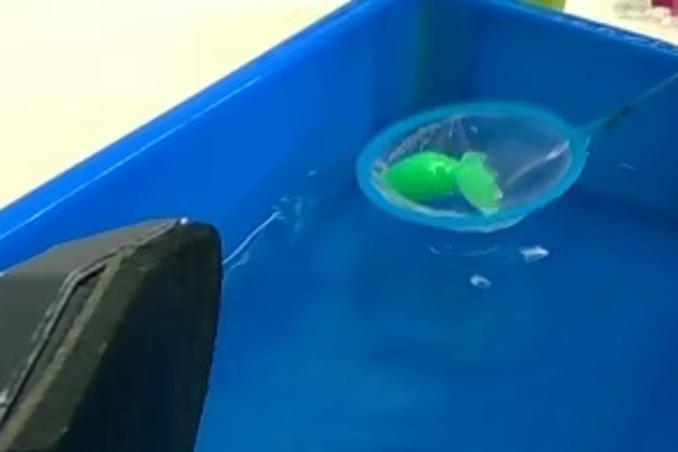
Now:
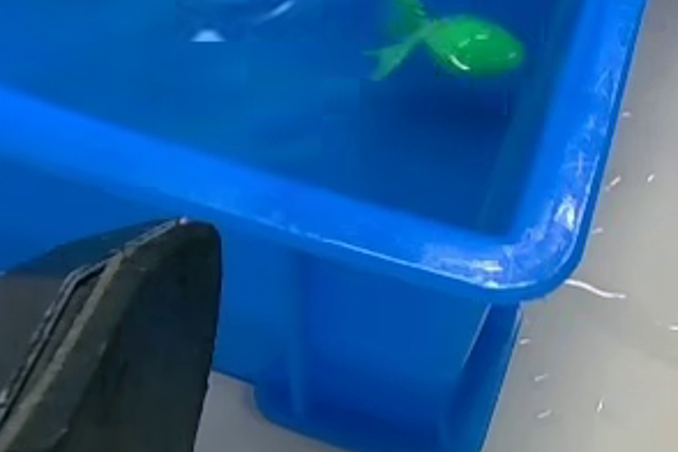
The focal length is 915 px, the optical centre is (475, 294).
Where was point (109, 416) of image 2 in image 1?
on the gripper
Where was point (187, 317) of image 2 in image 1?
on the gripper
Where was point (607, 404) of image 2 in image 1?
out of view
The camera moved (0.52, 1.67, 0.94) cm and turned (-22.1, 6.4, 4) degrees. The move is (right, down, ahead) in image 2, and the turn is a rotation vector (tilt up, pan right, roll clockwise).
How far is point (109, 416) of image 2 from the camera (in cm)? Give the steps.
Match in image 1: it moves with the camera, so can't triangulate
Depth by eye ≈ 6.5 cm
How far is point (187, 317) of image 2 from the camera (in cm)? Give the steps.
Match in image 1: it moves with the camera, so can't triangulate
Depth by eye ≈ 8.6 cm
